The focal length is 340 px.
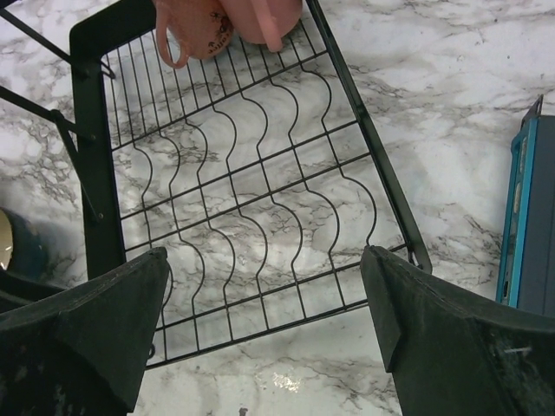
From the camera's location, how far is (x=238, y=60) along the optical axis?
1.358 feet

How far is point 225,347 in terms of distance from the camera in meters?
0.332

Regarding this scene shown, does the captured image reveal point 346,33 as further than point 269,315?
Yes

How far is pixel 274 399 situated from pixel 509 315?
0.287m

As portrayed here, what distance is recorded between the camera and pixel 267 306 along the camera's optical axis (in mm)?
332

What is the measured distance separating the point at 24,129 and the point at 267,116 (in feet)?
1.254

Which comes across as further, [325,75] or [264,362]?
[325,75]

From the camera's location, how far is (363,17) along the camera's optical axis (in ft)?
1.240

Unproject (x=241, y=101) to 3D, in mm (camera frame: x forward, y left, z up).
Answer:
(398, 45, 127)

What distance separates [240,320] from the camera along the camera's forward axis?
0.336 metres

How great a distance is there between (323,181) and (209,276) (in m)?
0.155

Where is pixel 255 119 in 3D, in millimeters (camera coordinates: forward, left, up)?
(387, 28, 104)

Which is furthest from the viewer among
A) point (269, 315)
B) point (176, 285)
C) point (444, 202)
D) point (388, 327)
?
point (176, 285)

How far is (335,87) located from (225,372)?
314 millimetres

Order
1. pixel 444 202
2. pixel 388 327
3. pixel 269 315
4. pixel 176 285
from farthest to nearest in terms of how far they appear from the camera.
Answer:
1. pixel 176 285
2. pixel 269 315
3. pixel 444 202
4. pixel 388 327

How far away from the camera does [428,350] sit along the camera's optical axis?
87 millimetres

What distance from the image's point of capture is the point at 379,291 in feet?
0.421

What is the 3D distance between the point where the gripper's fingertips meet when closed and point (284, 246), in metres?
0.193

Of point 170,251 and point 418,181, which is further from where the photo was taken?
point 170,251

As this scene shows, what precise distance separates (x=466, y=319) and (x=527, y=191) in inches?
9.33

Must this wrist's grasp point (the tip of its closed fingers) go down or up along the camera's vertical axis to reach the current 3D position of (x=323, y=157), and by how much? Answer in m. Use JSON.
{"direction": "up", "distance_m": 0.074}

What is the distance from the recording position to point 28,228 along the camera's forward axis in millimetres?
387

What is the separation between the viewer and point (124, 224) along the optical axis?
0.404 meters

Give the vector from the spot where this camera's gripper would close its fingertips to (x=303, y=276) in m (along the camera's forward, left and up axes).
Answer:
(0.180, -0.028, -0.045)

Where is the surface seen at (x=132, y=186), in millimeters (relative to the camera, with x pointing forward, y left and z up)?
(414, 181, 29)

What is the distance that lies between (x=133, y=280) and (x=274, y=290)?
21.0 cm

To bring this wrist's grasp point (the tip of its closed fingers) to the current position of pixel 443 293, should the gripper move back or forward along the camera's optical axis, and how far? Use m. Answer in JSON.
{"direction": "back", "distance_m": 0.059}
